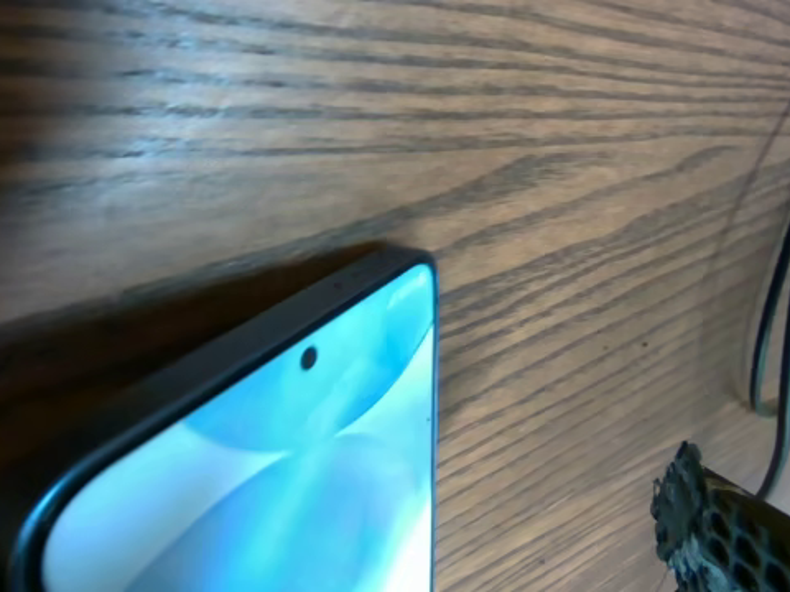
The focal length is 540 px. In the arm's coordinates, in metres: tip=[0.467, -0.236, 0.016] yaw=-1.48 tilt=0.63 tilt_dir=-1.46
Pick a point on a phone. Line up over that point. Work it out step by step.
Phone: pixel (250, 484)
Going straight down, the gripper lands at: (408, 457)
Error right in the image ≈ -0.030 m
Error up in the image ≈ 0.016 m, ignoring height (the point only appears below the landing spot because of the viewpoint)
Image right, in the arm's axes = (cos(yaw), sin(yaw)) = (cos(-1.48), sin(-1.48)) = (0.091, -0.996)
Image up, in the arm's axes = (-sin(yaw), cos(yaw)) = (0.996, 0.091)
Move = error right × image right + error up × image up = -0.030 × (0.091, -0.996) + 0.016 × (0.996, 0.091) = (0.013, 0.031) m
Goal = tip + move = (0.467, -0.236) + (0.013, 0.031) = (0.480, -0.205) m
Distance to move = √(0.013² + 0.031²) = 0.034 m
Already lined up (within 0.02 m)? 0.034 ≥ 0.02, so no
